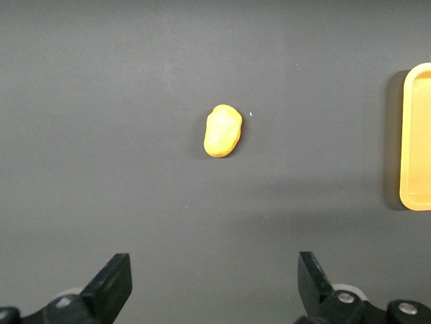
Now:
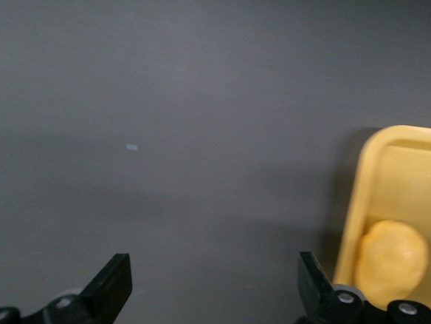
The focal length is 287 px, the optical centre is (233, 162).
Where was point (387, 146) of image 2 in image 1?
[415, 82]
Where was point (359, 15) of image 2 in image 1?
[385, 7]
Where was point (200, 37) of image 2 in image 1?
[290, 36]
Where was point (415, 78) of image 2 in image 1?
[424, 39]
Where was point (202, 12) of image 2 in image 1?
[290, 20]
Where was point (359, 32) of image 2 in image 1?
[387, 17]
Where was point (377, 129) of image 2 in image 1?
[408, 70]
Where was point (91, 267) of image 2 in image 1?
[232, 207]
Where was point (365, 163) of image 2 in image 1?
[408, 92]
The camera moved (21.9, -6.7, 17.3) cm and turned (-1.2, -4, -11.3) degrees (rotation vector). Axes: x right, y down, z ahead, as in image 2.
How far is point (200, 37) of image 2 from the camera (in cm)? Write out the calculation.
Match in image 1: (290, 36)
Lens distortion: small
Corrected for the turn = (290, 36) rotated by (1.2, 4, 11.3) degrees = (337, 42)
Disparity in x = 337 − 200 = 137 px
Pixels from centre = 337 − 233 = 104 px
Depth = (focal length × move right − pixels from centre × move ahead) / disparity = (287 × 21.9 − 104 × 17.3) / 137 = (6285.3 − 1799.2) / 137 = 4486.1 / 137 = 32.7 cm
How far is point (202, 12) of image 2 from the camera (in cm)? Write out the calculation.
Match in image 1: (290, 20)
Lens distortion: small
Corrected for the turn = (290, 20) rotated by (1.2, 4, 11.3) degrees = (340, 26)
Disparity in x = 340 − 202 = 138 px
Pixels from centre = 340 − 233 = 107 px
Depth = (focal length × move right − pixels from centre × move ahead) / disparity = (287 × 21.9 − 107 × 17.3) / 138 = (6285.3 − 1851.1) / 138 = 4434.2 / 138 = 32.1 cm
